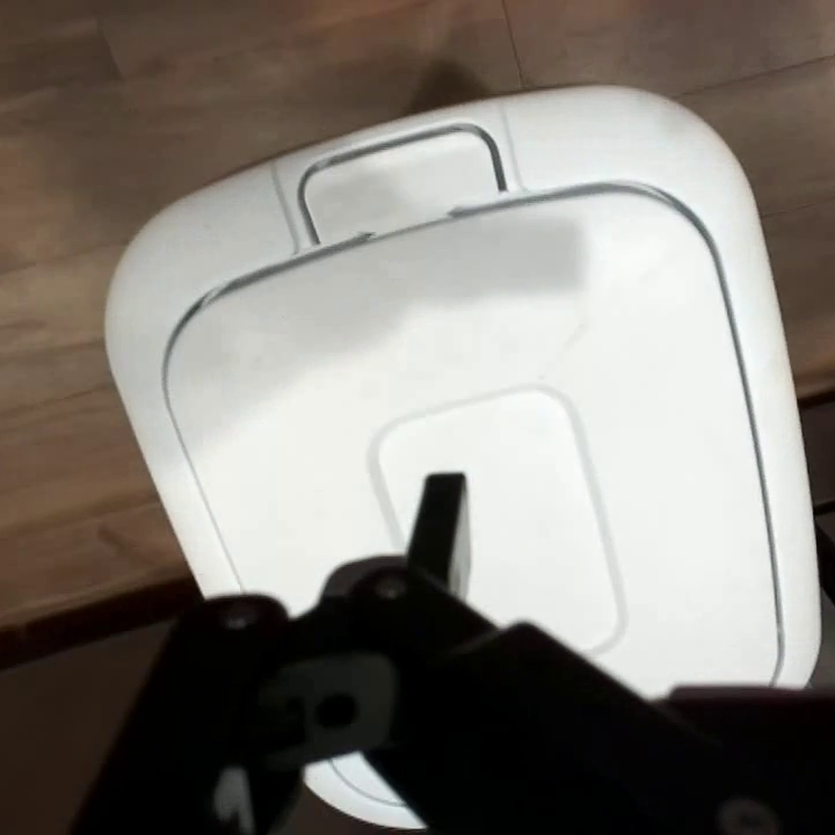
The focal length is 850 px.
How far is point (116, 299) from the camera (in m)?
0.37
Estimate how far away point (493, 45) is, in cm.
87.9
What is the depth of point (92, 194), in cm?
89.9
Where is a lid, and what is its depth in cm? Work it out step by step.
Pixel: (498, 346)
Endpoints: (211, 516), (748, 423)
Span in the image = sqrt((748 - 211)^2 + (516 - 423)^2) = 545 px
True span ≈ 25.9 cm
Depth = focal length * true span / span in the image = 850 * 25.9 / 545 = 40.4 cm
